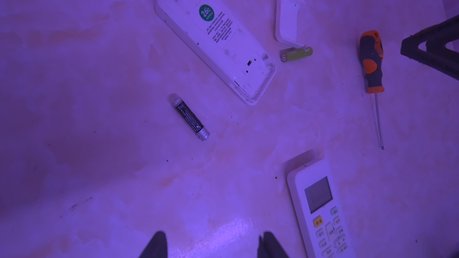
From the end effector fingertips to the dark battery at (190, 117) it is 11.7 cm.
